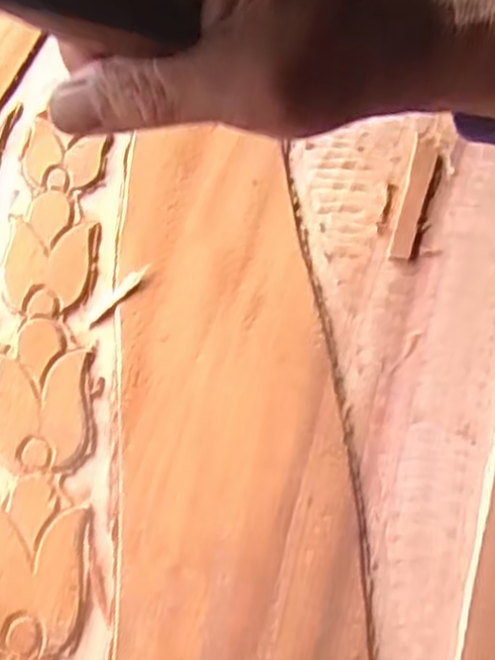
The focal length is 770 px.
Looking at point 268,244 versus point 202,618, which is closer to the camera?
point 202,618

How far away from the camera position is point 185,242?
0.483 meters

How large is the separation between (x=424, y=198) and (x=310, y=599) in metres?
0.261

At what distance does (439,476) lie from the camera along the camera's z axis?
446 millimetres

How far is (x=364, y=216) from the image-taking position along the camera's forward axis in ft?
1.669

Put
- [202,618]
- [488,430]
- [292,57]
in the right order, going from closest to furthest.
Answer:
[292,57]
[202,618]
[488,430]

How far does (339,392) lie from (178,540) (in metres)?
0.125

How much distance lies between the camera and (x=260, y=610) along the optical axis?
0.400 m

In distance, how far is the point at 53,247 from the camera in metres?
0.472

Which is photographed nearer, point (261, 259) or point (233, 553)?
point (233, 553)

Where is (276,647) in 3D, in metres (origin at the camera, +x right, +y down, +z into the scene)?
(0.013, 0.156, 0.395)

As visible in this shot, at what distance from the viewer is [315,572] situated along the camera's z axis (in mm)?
413

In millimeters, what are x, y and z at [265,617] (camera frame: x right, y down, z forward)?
(8, 143, 400)

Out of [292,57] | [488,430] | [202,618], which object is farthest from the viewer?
[488,430]

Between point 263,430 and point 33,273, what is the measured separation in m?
0.168

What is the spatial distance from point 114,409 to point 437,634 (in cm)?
20.2

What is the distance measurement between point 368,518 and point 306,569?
0.045 m

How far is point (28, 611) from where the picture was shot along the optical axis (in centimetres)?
38.7

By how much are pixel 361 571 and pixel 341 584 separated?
0.013 meters

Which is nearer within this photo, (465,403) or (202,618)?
(202,618)

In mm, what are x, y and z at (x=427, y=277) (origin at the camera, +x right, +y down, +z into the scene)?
(109, -33, 495)

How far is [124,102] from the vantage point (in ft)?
0.771

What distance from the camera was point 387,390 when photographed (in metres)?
0.462
